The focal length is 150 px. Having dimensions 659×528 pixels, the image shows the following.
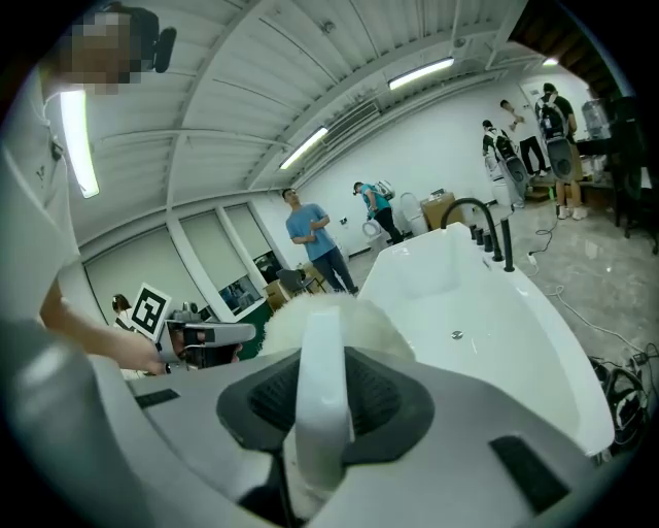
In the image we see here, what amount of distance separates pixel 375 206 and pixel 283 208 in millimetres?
2376

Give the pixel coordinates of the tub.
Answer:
(483, 310)

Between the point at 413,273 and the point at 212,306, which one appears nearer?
the point at 413,273

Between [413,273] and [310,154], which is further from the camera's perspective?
[310,154]

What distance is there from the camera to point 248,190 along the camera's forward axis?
2.79 meters

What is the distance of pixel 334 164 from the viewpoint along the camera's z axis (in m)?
3.30

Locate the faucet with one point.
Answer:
(494, 239)

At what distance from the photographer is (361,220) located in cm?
365.7

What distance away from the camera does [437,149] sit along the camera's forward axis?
2309 millimetres

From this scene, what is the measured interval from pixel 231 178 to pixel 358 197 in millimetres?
2745

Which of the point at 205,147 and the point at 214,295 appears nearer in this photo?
the point at 205,147

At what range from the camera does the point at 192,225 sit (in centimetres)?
212.6

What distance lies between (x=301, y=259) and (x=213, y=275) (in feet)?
6.45

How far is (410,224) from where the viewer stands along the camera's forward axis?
2.79 m

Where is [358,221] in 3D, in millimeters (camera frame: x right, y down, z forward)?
(725, -1195, 3694)

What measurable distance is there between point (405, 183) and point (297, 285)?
3.03 meters

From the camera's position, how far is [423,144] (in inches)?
94.13

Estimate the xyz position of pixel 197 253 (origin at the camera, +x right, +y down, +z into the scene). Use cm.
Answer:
(-219.2, -27.8, 212.5)

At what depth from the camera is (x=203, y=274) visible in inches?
80.37
